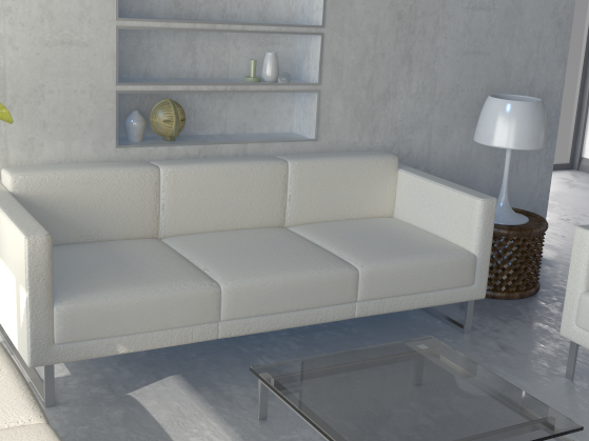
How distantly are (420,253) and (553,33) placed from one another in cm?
175

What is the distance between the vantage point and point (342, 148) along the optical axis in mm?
4356

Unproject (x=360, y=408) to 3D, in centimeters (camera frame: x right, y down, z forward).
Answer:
(20, 56, 276)

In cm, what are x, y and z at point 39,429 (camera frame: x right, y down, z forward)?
(-59, 49, 219)

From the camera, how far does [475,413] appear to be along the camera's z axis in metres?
2.77

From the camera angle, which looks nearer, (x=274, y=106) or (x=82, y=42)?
(x=82, y=42)

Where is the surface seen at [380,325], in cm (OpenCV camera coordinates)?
(37, 45, 396)

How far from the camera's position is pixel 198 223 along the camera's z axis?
3.83 m

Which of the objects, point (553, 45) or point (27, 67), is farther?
point (553, 45)

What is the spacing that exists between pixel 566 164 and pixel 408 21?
12.1 feet

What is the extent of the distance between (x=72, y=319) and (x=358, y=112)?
185 cm

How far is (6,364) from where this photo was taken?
2514 mm

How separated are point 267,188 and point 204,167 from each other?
298 millimetres

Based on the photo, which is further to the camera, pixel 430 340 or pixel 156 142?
pixel 156 142

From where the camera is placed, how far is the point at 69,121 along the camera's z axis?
3725mm

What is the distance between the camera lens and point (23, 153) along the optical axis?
3674mm

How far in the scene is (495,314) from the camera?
4.17 m

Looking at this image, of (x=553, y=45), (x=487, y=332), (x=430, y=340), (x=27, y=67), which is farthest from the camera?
(x=553, y=45)

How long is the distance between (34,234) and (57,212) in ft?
2.01

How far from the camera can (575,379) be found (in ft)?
11.5

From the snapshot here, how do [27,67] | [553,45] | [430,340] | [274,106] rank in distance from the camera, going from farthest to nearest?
[553,45] > [274,106] > [27,67] > [430,340]

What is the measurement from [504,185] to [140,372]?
2.00 m

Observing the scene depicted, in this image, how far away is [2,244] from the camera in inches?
126
